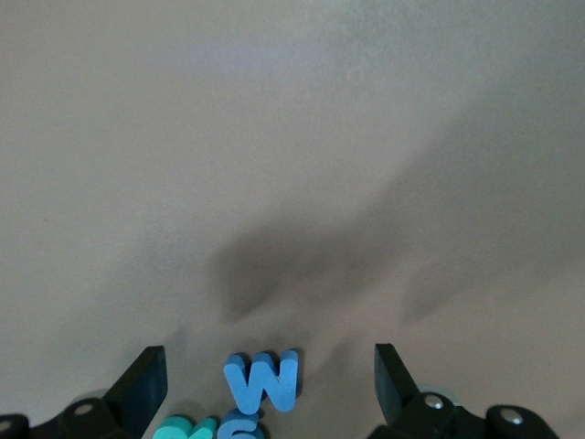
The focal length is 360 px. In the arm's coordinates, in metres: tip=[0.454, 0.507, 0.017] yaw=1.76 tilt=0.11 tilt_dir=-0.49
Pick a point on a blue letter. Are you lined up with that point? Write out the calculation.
Blue letter: pixel (247, 390)
Where the gripper would land: (276, 326)
Error right in the image ≈ -0.015 m
Error up in the image ≈ -0.031 m
Image right, in the arm's axes = (cos(yaw), sin(yaw)) = (cos(1.76), sin(1.76)) = (-0.188, 0.982)
Image up, in the arm's axes = (-sin(yaw), cos(yaw)) = (-0.982, -0.188)
Move = error right * image right + error up * image up = -0.015 * (-0.188, 0.982) + (-0.031) * (-0.982, -0.188) = (0.033, -0.009) m
Target = tip + move = (0.454, 0.507) + (0.033, -0.009) = (0.487, 0.498) m
Length of the move = sqrt(0.033^2 + (-0.009)^2) = 0.034 m
Lined up (within 0.02 m)? 0.034 >= 0.02, so no
